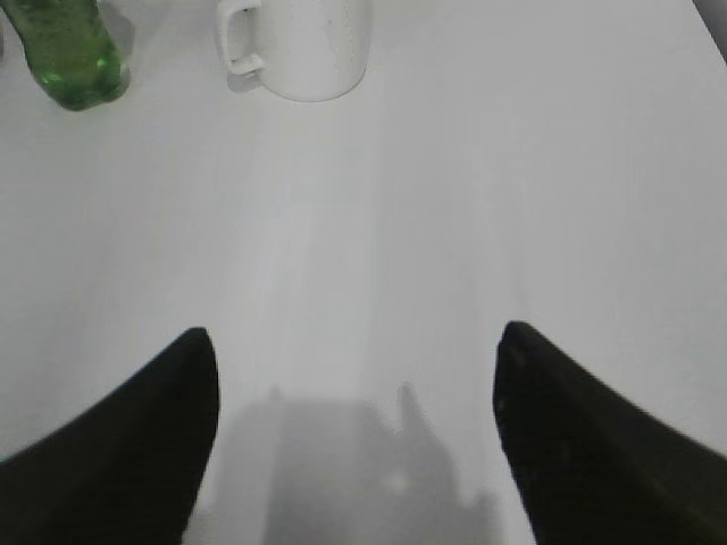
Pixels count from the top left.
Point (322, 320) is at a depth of 31cm.
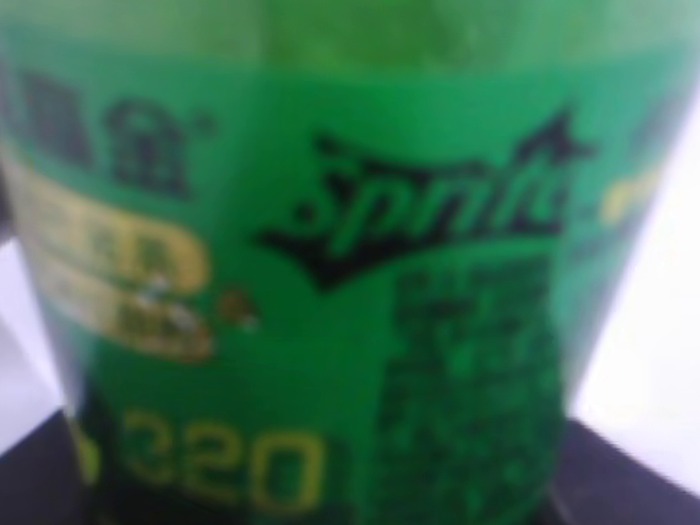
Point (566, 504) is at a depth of 7cm.
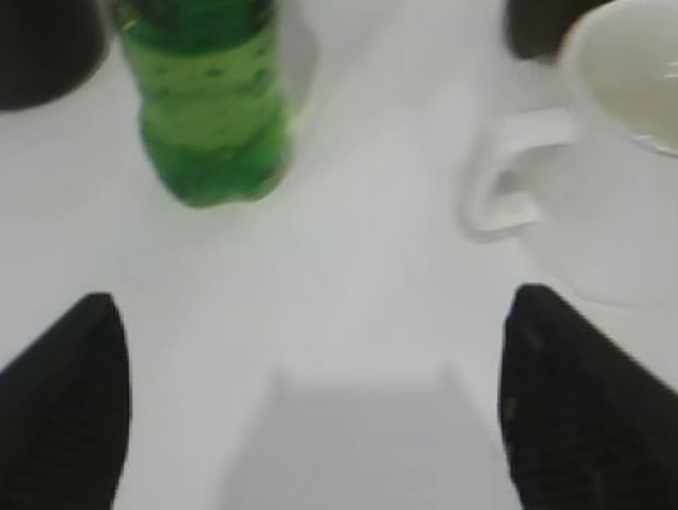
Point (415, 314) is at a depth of 31cm.
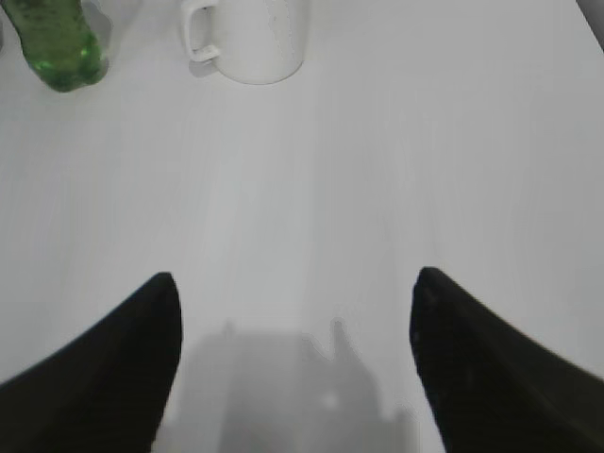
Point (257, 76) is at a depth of 40cm.
